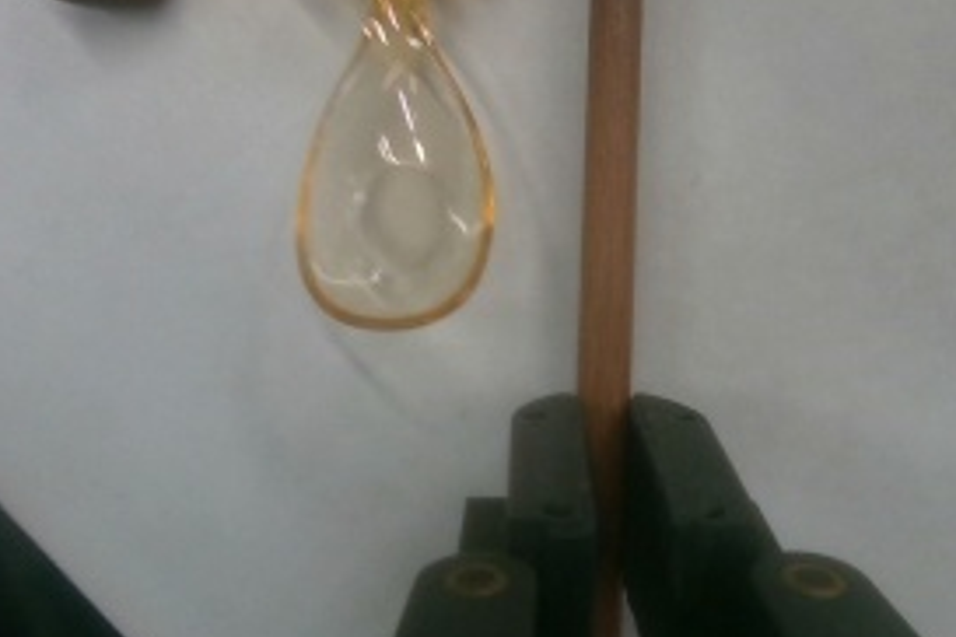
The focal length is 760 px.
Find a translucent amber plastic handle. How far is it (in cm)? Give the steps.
Position in the image: (397, 183)
Opposite edges: (309, 155), (485, 155)
Apparent span = 485 - 309 = 176 px
True span ~ 2.6 cm
Depth = focal length * true span / apparent span = 760 * 2.6 / 176 = 11.2 cm
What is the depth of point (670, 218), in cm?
11.4
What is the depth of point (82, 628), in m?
0.122
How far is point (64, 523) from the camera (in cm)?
12.0
